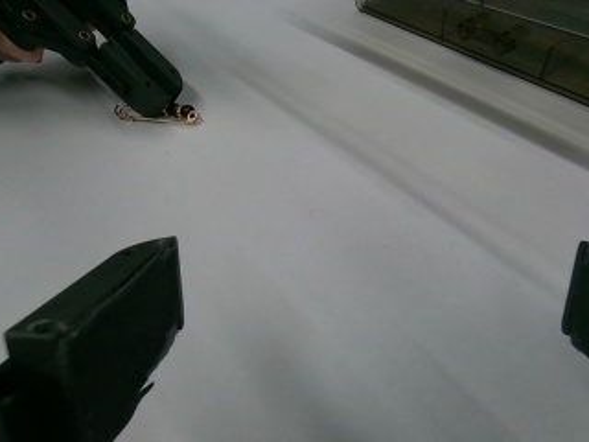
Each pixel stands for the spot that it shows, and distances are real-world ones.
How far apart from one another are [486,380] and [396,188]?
0.292ft

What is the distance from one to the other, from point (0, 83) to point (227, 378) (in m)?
0.295

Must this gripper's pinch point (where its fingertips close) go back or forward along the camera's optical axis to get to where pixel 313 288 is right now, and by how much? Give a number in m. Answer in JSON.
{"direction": "forward", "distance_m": 0.044}

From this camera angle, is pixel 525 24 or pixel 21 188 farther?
pixel 21 188

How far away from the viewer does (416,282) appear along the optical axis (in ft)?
0.487

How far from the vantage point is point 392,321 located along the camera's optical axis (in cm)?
14.1

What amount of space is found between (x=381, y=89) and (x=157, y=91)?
127 mm

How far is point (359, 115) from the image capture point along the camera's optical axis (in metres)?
0.220

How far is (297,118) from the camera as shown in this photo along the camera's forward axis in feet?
0.741

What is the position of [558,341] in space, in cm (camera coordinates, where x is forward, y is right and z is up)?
(12.5, 8.8, -4.0)

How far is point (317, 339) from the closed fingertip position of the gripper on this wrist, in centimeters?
4.8

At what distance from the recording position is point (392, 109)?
0.218 m

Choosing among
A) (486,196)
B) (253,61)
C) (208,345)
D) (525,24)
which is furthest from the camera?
(253,61)

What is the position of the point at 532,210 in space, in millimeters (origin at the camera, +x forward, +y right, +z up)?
(160, 101, 4)

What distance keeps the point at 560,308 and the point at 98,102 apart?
28.2cm

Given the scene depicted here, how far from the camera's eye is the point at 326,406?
12.7cm

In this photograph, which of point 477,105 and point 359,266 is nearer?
point 359,266

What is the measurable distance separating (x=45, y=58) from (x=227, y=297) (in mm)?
284

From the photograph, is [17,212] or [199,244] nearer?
[199,244]

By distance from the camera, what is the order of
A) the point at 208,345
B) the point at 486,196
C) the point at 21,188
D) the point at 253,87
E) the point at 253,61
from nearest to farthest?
the point at 208,345 → the point at 486,196 → the point at 21,188 → the point at 253,87 → the point at 253,61

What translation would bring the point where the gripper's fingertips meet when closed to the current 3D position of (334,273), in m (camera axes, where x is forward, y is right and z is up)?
(0.046, -0.003, -0.014)

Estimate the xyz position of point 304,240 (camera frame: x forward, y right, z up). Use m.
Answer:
(0.171, 0.005, -0.008)

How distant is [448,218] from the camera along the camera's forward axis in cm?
16.5

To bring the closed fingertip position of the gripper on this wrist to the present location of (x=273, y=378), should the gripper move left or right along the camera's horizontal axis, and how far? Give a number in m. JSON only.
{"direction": "left", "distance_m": 0.026}

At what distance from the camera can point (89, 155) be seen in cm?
23.4

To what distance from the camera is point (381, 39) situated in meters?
0.269

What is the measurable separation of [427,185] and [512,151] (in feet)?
0.154
